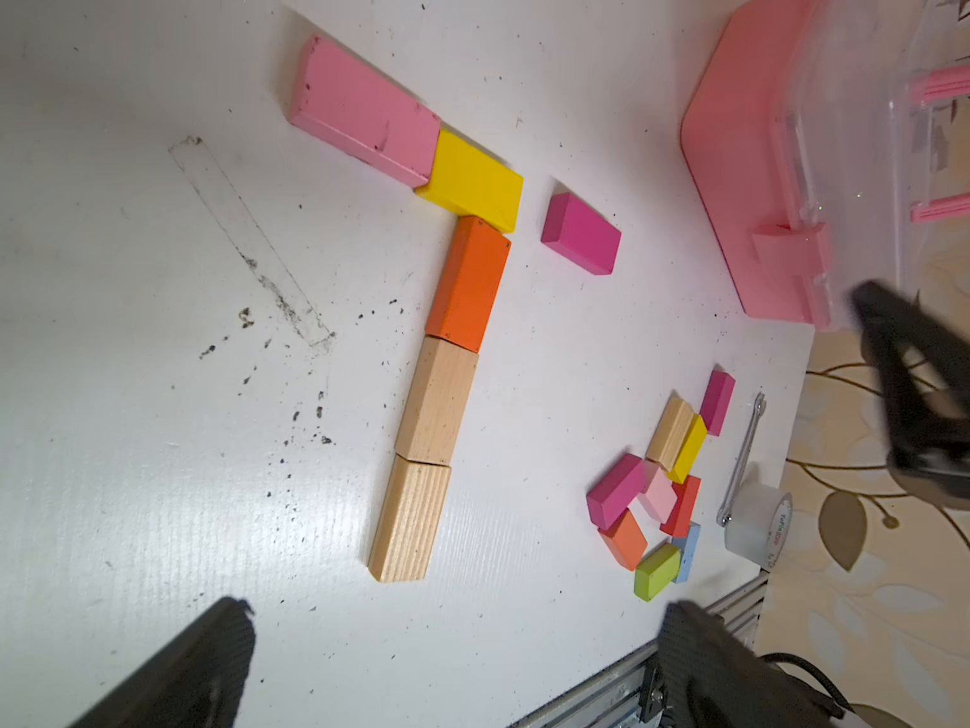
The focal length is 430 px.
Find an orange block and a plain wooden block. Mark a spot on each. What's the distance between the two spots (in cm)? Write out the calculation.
Orange block: at (471, 276), depth ≈ 21.8 cm
Plain wooden block: at (433, 414), depth ≈ 21.8 cm
Difference in the image plane ≈ 6.9 cm
Depth difference = 21.8 − 21.8 = 0.0 cm
Straight-line distance = √(difference in the image plane² + depth difference²) = √(6.9² + 0.0²) = 6.9 cm
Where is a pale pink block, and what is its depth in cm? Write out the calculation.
Pixel: (353, 109)
Opposite edges: (297, 75), (436, 148)
Apparent size = √((436 − 297)² + (148 − 75)²) = 157 px
True size ≈ 6.1 cm
Distance = focal length × true size ÷ apparent size = 430 × 6.1 ÷ 157 = 16.7 cm
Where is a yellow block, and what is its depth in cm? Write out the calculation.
Pixel: (471, 186)
Opposite edges: (459, 215), (489, 157)
Apparent size = √((489 − 459)² + (215 − 157)²) = 65 px
True size ≈ 3.1 cm
Distance = focal length × true size ÷ apparent size = 430 × 3.1 ÷ 65 = 20.5 cm
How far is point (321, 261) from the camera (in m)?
0.186
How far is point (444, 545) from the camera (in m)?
0.257
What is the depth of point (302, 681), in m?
0.213
